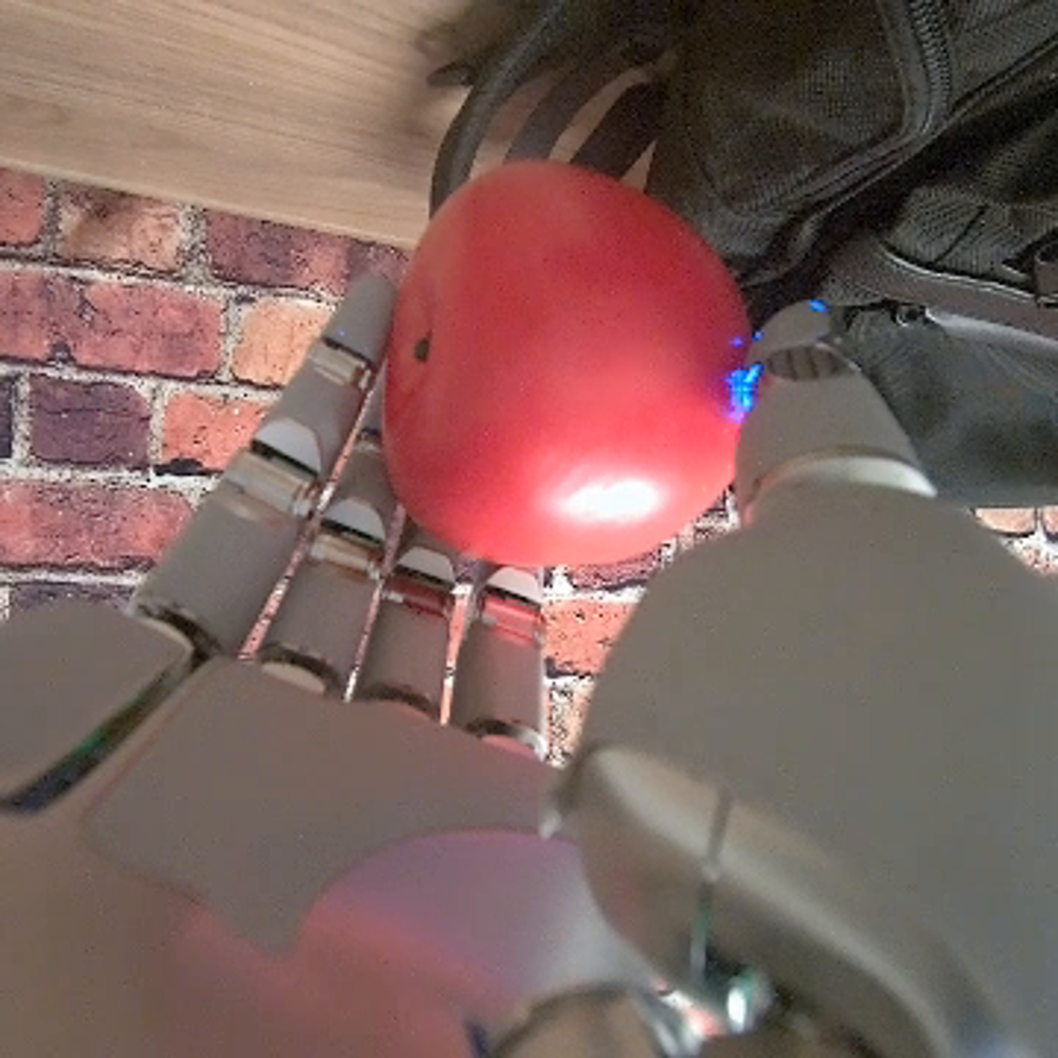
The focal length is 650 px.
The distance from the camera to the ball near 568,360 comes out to 0.11 m.
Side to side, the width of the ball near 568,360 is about 0.06 m.
